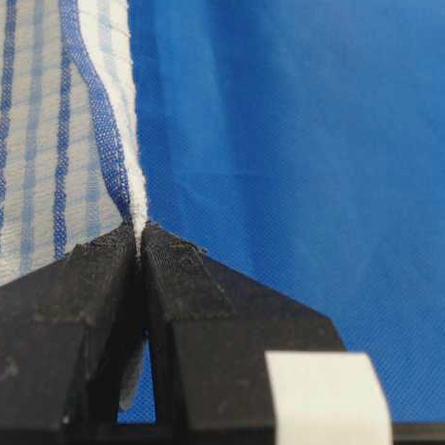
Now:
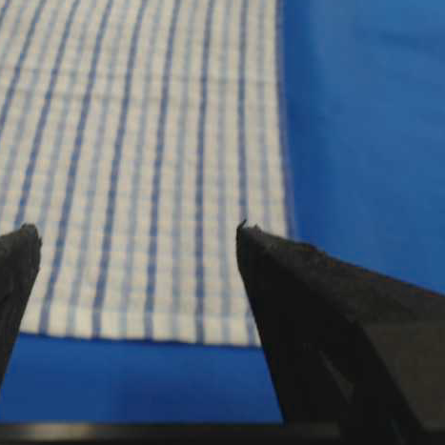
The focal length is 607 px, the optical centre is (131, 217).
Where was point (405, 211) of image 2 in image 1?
[394, 146]
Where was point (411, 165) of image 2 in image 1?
[398, 63]
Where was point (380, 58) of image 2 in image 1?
out of view
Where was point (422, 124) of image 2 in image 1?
out of view
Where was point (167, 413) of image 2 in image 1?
out of view
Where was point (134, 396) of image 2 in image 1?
out of view
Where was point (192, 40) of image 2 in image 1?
out of view
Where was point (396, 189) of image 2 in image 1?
[379, 109]
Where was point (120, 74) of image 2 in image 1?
out of view
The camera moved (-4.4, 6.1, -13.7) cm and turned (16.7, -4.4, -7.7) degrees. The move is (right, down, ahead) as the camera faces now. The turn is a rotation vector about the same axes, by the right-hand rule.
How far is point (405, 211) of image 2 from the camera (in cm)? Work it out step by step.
Same point in image 1: (394, 146)
Lens distortion: small
Corrected for the turn = (394, 146) rotated by (-16.7, 4.4, 7.7) degrees = (452, 366)
Shift in y = 366 - 211 = 155 px
Pixels from centre = 366 - 217 = 149 px
Depth = (focal length * move down - pixels from centre * move ahead) / shift = (607 * 6.1 - 149 * (-13.7)) / 155 = (3702.7 - (-2041.3)) / 155 = 5744 / 155 = 37.1 cm
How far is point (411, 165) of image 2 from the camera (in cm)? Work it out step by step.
Same point in image 1: (398, 63)
Lens distortion: small
Corrected for the turn = (398, 63) rotated by (-16.7, 4.4, 7.7) degrees = (456, 281)
Shift in y = 281 - 165 = 116 px
Pixels from centre = 281 - 217 = 64 px
Depth = (focal length * move down - pixels from centre * move ahead) / shift = (607 * 6.1 - 64 * (-13.7)) / 116 = (3702.7 - (-876.8)) / 116 = 4579.5 / 116 = 39.5 cm
